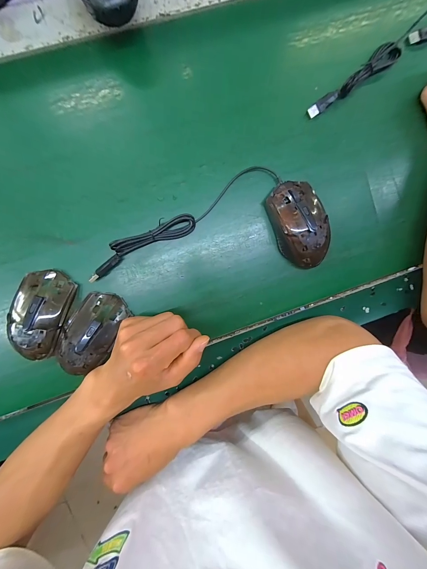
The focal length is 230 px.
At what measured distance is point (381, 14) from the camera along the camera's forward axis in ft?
1.000

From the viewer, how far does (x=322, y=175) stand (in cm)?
32.0

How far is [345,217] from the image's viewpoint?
32.3 centimetres

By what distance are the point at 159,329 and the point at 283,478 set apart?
0.211m

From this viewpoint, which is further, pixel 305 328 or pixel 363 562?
pixel 305 328

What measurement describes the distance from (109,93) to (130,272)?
0.216 m

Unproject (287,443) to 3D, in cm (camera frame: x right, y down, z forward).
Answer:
(8.6, 18.5, 27.0)

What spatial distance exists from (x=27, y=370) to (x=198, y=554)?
0.278m

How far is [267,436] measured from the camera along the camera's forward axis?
304mm

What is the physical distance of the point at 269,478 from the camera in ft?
0.833

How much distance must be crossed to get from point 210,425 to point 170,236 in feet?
0.769

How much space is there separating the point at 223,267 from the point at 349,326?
16.5 centimetres

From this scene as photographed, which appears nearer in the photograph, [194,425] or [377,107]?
[194,425]

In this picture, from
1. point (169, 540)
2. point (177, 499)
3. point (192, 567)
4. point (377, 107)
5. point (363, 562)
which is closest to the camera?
point (363, 562)

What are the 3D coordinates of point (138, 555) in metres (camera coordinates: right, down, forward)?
(-0.078, 0.280, 0.239)

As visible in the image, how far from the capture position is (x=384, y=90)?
1.036 feet

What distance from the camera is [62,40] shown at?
27.2 cm

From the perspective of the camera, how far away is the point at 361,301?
333 mm

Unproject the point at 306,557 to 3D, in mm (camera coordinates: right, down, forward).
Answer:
(71, 208, 176)

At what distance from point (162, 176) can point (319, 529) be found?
15.09 inches

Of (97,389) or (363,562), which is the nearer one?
(363,562)

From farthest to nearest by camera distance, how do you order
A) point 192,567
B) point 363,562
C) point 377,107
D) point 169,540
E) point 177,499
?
point 377,107, point 177,499, point 169,540, point 192,567, point 363,562

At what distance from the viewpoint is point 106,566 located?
0.773 feet
